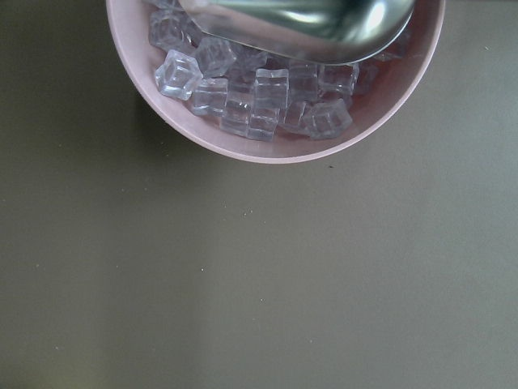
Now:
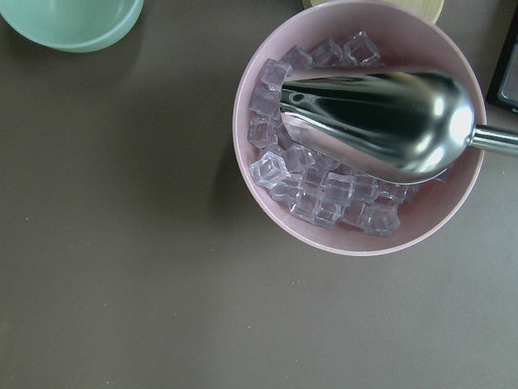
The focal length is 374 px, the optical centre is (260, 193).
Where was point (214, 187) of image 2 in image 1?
[137, 115]
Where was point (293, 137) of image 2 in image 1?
[202, 28]
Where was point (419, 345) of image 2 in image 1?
[402, 266]
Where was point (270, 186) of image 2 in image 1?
[185, 97]
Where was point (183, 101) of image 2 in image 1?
[80, 15]
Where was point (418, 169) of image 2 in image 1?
[359, 37]
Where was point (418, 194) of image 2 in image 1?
[373, 83]
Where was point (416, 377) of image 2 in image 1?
[402, 301]
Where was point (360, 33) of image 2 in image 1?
out of view
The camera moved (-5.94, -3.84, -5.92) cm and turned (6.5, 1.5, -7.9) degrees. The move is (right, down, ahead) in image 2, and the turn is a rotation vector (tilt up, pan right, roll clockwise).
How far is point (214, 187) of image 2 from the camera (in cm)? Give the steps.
Same point in image 1: (137, 115)
Lens distortion: small
With the camera's turn undone = (137, 115) rotated by (-6.5, -1.5, 7.9) degrees = (137, 141)
Disparity in x = 137 - 214 = -77 px
Pixels from centre = 137 - 260 = -123 px
Depth = (focal length · move right - pixels from centre · move ahead) / disparity = (374 · (-5.94) - (-123) · (-5.92)) / (-77) = (-2221.56 - 728.16) / (-77) = -2949.72 / (-77) = 38.3 cm
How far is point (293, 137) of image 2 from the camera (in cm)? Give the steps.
Same point in image 1: (202, 28)
Lens distortion: small
With the camera's turn undone = (202, 28) rotated by (-6.5, -1.5, 7.9) degrees = (214, 69)
Disparity in x = 214 - 293 = -79 px
Pixels from centre = 214 - 260 = -46 px
Depth = (focal length · move right - pixels from centre · move ahead) / disparity = (374 · (-5.94) - (-46) · (-5.92)) / (-79) = (-2221.56 - 272.32) / (-79) = -2493.88 / (-79) = 31.6 cm
